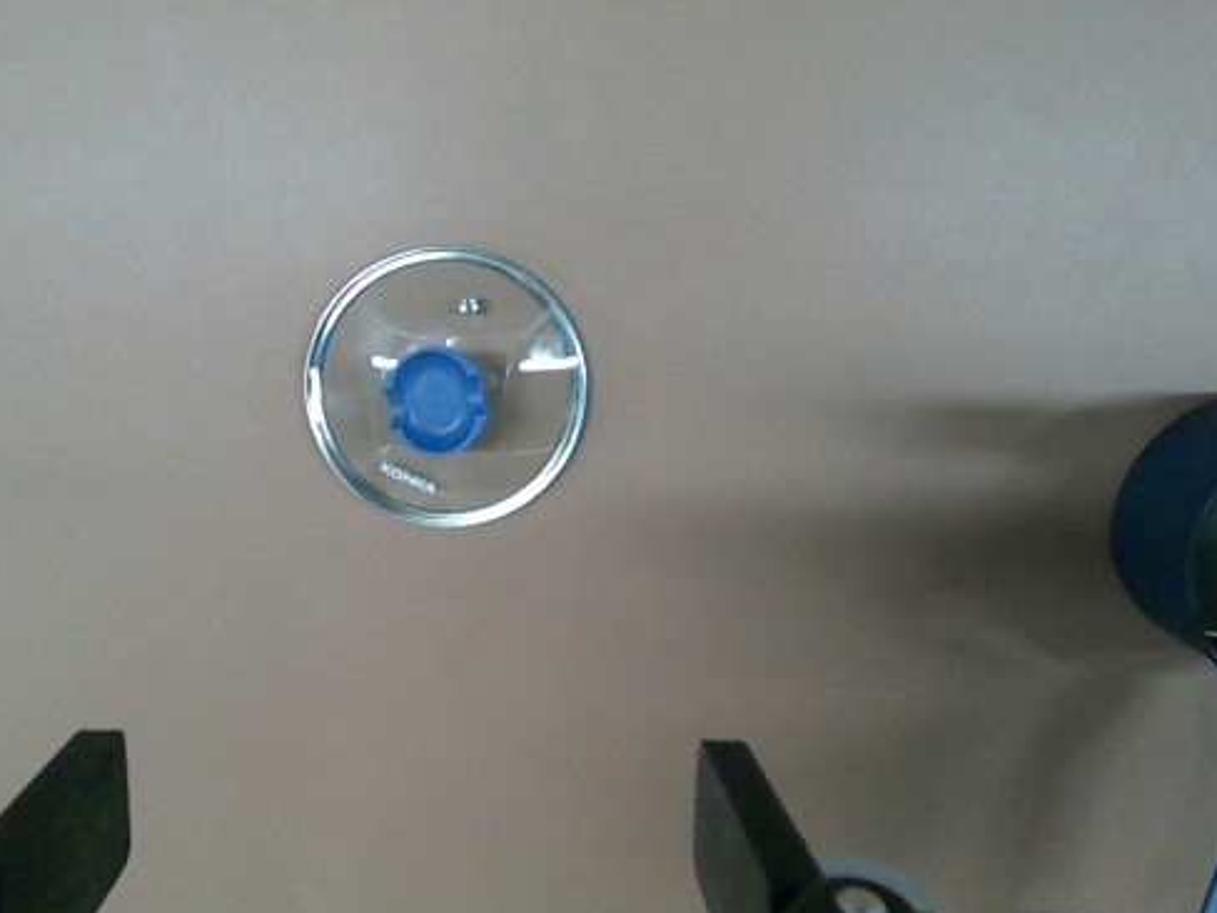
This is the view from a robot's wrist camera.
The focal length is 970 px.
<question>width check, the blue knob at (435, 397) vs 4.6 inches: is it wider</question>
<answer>No</answer>
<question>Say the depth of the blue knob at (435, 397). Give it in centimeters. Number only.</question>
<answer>55</answer>
